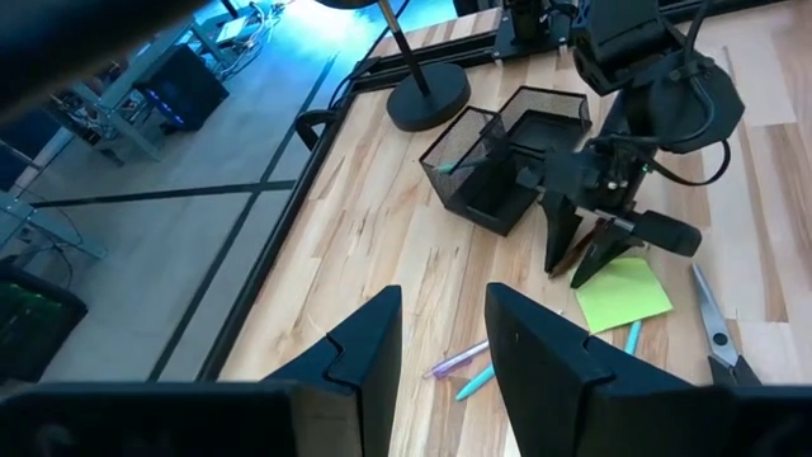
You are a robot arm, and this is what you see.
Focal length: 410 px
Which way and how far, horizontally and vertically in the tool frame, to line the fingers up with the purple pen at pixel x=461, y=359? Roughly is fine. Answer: It's 4 centimeters right and 22 centimeters down in the gripper's frame.
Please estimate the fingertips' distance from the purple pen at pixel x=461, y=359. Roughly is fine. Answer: Roughly 36 centimeters.
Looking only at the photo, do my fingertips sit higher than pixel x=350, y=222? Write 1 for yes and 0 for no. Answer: 0.
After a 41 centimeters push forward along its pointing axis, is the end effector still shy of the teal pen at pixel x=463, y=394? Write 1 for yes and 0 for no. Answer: 0
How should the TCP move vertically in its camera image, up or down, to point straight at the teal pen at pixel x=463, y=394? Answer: Move the hand down.
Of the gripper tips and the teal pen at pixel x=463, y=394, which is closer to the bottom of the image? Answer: The teal pen at pixel x=463, y=394 is nearer the bottom of the image than the gripper tips.
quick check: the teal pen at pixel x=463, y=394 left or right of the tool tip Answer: Right, no doubt.
